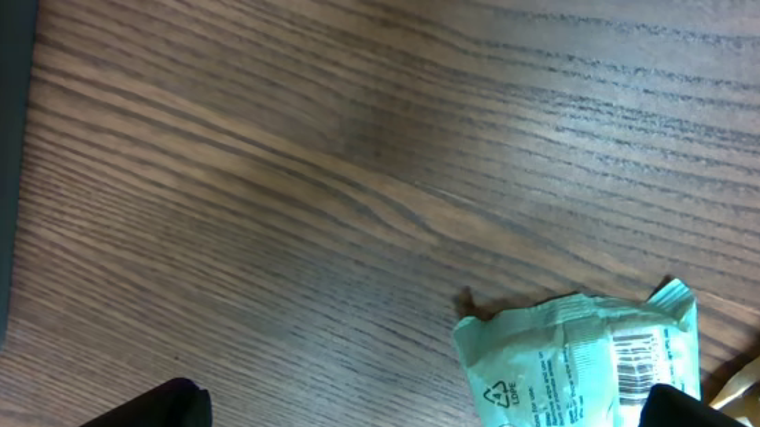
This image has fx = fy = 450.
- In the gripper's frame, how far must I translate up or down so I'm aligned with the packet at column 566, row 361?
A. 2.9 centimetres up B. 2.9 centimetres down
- B.
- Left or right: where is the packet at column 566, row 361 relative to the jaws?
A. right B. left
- A.
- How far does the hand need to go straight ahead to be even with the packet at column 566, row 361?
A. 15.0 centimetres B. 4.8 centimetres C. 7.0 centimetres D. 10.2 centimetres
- B.
